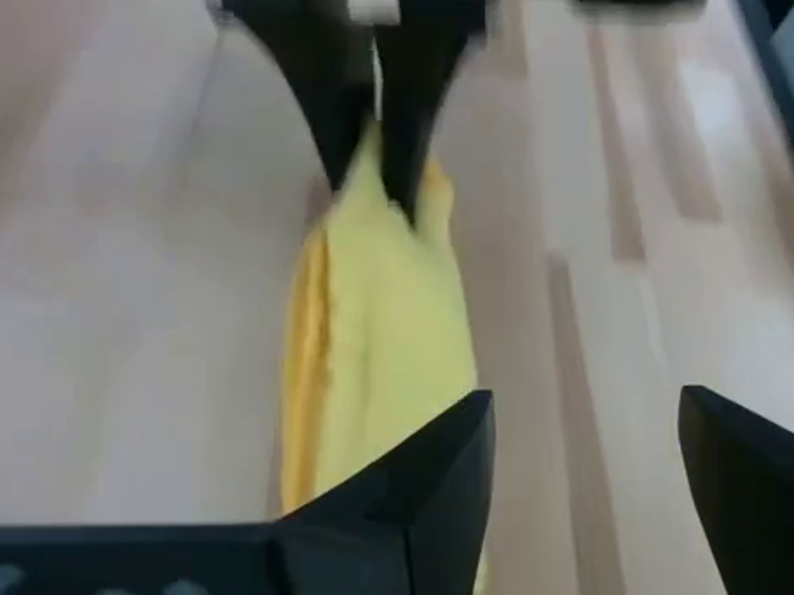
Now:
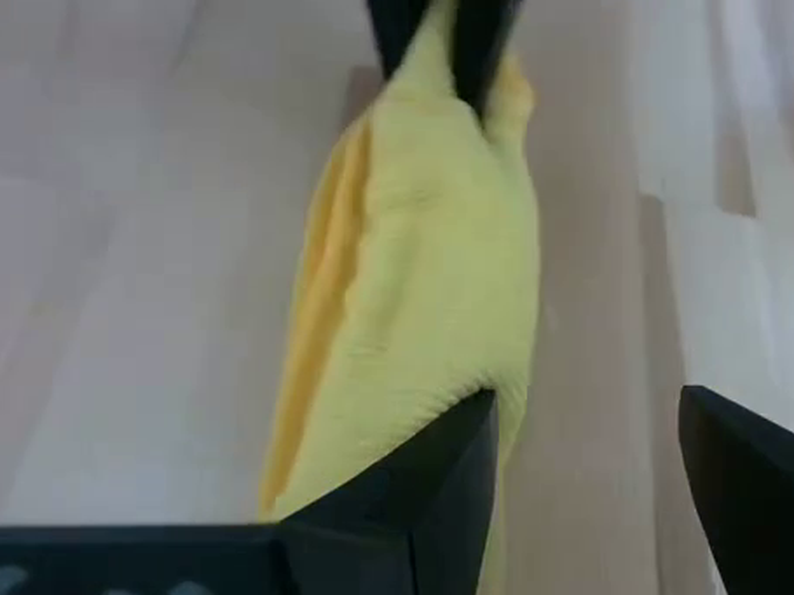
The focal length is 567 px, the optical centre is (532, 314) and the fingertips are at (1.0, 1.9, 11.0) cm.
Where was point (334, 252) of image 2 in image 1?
[313, 329]
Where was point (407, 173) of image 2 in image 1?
[356, 263]
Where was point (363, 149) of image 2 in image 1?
[324, 250]
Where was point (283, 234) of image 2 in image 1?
[263, 315]
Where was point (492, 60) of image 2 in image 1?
[416, 165]
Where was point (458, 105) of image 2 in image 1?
[391, 215]
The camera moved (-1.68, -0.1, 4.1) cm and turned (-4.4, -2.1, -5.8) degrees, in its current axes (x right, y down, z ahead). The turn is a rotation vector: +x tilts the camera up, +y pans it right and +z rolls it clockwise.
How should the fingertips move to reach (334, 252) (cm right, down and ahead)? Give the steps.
In image 1: (313, 329)
Lens distortion: small, but the point shifts too little to triangulate reliably
Estimated depth ≈ 12.7 cm
Right of the camera = (x − centre x) × depth / focal length = (334 − 532) × 12.7 / 567 = -4.4 cm
Down from the camera = (y − centre y) × depth / focal length = (252 − 314) × 12.7 / 567 = -1.4 cm
Offset = (right, down, depth) − fingertips = (-4.4, -1.4, 12.7) − (1.0, 1.9, 11.0) = (-5.4, -3.3, 1.7) cm
Would the fingertips close on that exact spot? no
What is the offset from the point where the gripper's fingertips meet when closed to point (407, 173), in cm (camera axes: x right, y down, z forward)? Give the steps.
In image 1: (356, 263)
Lens distortion: small
Without the rotation = (356, 263) rotated by (4.4, 2.1, 5.8) degrees = (385, 203)
Parallax in y = 203 − 173 = 30 px
Pixels from centre = 203 − 314 = -111 px
Depth = (focal length × move down − pixels from centre × move ahead) / parallax = (567 × (-0.1) − (-111) × 4.1) / 30 = (-56.7 − (-455.1)) / 30 = 398.4 / 30 = 13.3 cm
Right of the camera = (x − centre x) × depth / focal length = (407 − 532) × 13.3 / 567 = -2.9 cm
Down from the camera = (y − centre y) × depth / focal length = (173 − 314) × 13.3 / 567 = -3.3 cm
Offset = (right, down, depth) − fingertips = (-2.9, -3.3, 13.3) − (1.0, 1.9, 11.0) = (-3.9, -5.2, 2.3) cm
Would the fingertips close on that exact spot? no
